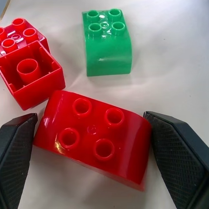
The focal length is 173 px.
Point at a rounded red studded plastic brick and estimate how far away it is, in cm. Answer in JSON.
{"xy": [94, 137], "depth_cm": 7.6}
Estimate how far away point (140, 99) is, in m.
0.11
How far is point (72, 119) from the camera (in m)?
0.08
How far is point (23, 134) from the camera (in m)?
0.07
